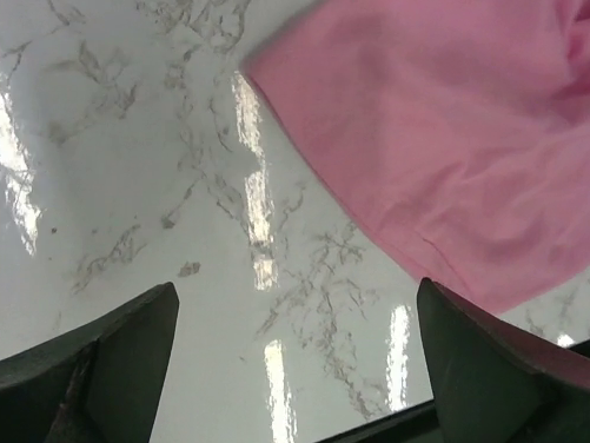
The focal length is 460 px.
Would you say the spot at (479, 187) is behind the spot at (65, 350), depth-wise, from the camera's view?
Yes

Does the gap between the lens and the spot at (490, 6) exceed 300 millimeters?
No

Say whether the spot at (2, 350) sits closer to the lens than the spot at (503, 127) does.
Yes

